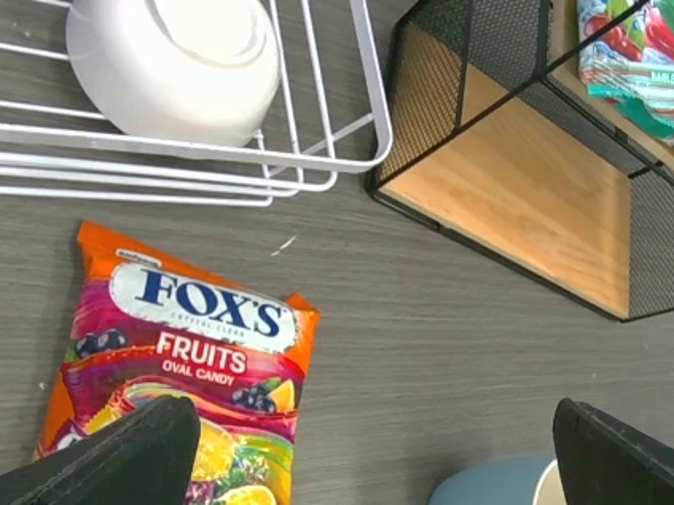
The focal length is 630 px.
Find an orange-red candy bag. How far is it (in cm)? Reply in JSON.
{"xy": [164, 327], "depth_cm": 30.2}
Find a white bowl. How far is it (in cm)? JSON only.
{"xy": [171, 39], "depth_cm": 28.8}
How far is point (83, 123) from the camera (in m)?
0.33
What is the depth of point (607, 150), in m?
0.60
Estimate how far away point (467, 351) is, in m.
0.47
